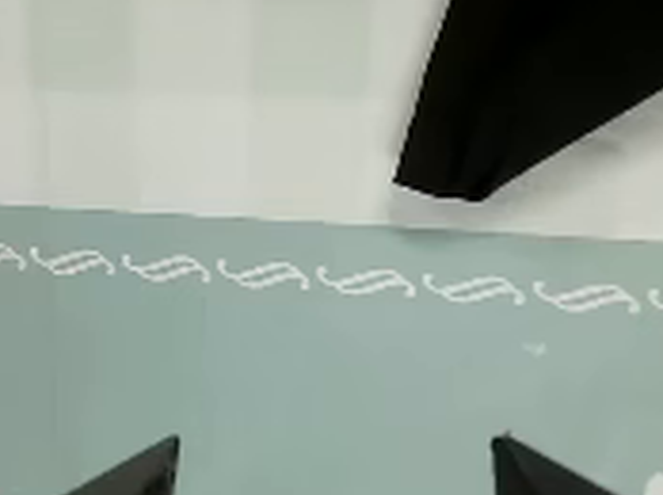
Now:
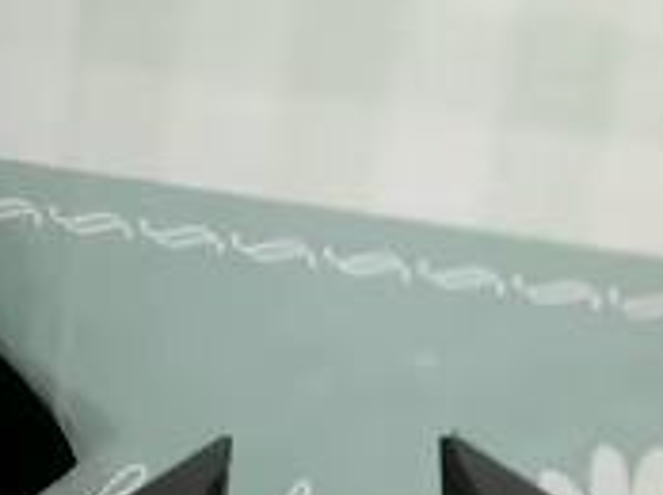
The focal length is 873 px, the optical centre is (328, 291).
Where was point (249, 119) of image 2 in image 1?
[222, 135]
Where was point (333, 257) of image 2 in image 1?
[328, 277]
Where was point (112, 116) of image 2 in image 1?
[80, 146]
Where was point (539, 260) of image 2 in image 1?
[561, 264]
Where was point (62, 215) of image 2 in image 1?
[43, 256]
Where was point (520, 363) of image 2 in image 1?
[550, 382]
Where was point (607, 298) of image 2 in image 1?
[647, 302]
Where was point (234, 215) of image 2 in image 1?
[217, 241]
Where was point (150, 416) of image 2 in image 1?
hidden
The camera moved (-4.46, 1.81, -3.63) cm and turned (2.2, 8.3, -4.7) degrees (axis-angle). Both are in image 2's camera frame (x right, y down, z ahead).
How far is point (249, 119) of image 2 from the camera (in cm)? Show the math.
Same point in image 1: (222, 135)
Lens distortion: small
With the camera's turn undone = (222, 135) rotated by (-2.2, -8.3, 4.7) degrees = (104, 152)
Shift in x = 104 − 249 = -145 px
Pixels from centre = 104 − 328 = -224 px
Depth = (focal length × move right − pixels from centre × move ahead) / shift = (873 × (-4.46) − (-224) × (-3.63)) / (-145) = (-3893.58 − 813.12) / (-145) = -4706.7 / (-145) = 32.5 cm
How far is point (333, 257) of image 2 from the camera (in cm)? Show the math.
Same point in image 1: (328, 277)
Lens distortion: small
With the camera's turn undone = (328, 277) rotated by (-2.2, -8.3, 4.7) degrees = (201, 305)
Shift in x = 201 − 333 = -132 px
Pixels from centre = 201 − 328 = -127 px
Depth = (focal length × move right − pixels from centre × move ahead) / shift = (873 × (-4.46) − (-127) × (-3.63)) / (-132) = (-3893.58 − 461.01) / (-132) = -4354.59 / (-132) = 33.0 cm
